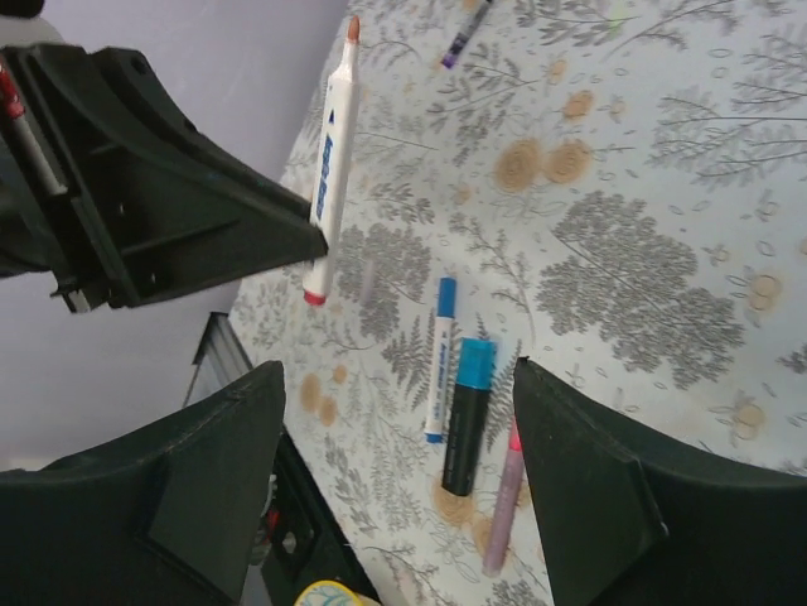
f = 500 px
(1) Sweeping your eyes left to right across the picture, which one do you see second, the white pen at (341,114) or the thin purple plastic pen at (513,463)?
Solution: The thin purple plastic pen
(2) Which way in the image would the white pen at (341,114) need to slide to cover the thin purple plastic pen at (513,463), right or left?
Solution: Right
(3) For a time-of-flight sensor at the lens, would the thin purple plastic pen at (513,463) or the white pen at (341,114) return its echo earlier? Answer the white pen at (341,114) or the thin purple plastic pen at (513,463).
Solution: The white pen
